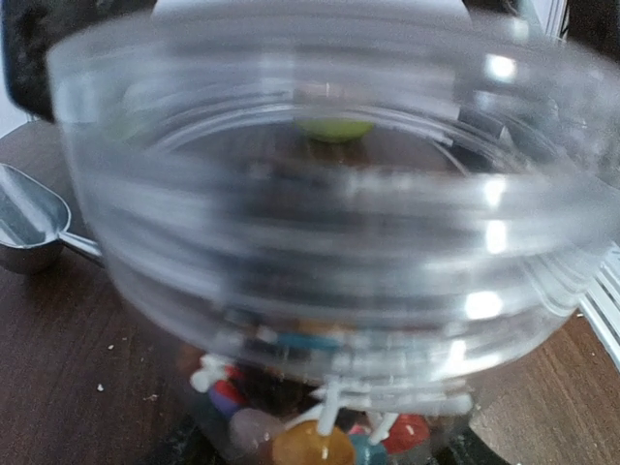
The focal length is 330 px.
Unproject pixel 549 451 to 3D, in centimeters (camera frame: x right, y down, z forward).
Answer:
(10.1, 9.1, 9.7)

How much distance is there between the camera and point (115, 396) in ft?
0.349

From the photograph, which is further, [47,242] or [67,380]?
[47,242]

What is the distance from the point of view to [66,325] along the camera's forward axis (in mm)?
128

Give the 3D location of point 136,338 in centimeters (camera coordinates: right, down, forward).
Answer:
(-8.4, 4.4, 13.1)

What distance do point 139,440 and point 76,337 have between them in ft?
0.212

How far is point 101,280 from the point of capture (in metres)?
0.156

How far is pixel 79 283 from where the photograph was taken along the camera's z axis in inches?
5.95

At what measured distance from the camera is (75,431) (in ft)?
0.293

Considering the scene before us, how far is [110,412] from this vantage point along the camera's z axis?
0.100 meters

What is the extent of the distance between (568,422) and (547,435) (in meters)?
0.016

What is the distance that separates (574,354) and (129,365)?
231mm

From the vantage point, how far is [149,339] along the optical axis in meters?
0.131

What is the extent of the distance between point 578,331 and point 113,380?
0.252m

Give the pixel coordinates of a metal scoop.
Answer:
[30,223]

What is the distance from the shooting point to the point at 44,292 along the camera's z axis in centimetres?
14.1

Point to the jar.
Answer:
[329, 223]
